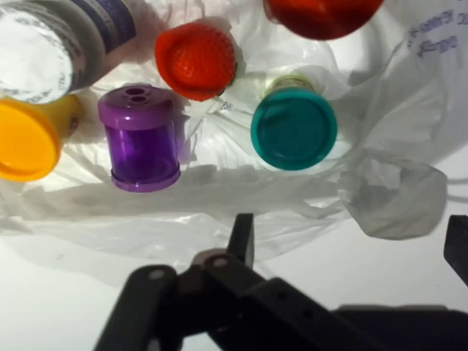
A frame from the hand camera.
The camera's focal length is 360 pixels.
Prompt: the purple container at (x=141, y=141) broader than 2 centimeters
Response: Yep

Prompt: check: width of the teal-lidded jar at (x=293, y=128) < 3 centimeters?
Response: Nope

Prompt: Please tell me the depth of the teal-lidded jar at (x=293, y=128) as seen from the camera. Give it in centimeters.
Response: It's 20.6 centimeters away.

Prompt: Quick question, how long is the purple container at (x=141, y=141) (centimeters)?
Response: Somewhere around 6.9 centimeters.

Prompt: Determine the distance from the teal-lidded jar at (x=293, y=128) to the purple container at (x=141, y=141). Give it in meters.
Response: 0.096 meters or so.

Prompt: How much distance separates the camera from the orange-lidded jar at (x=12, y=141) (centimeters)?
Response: Somewhere near 20.6 centimeters.

